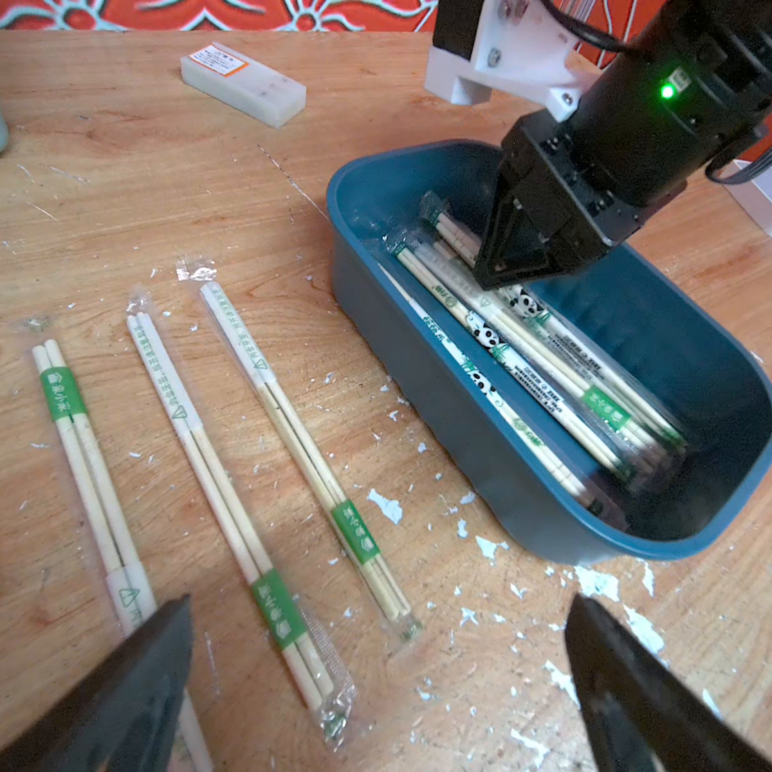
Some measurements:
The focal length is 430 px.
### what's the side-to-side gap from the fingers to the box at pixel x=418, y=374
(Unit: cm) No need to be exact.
right: 2 centimetres

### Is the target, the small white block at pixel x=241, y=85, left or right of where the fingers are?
left

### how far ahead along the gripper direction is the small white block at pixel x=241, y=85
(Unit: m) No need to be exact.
0.36 metres

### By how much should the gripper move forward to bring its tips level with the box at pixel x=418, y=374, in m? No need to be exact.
0.14 metres

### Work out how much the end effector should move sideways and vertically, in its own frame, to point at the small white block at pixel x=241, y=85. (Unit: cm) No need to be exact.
left: 11 centimetres / up: 13 centimetres

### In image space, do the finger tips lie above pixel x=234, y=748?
yes

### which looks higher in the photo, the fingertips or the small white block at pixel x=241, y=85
the small white block at pixel x=241, y=85

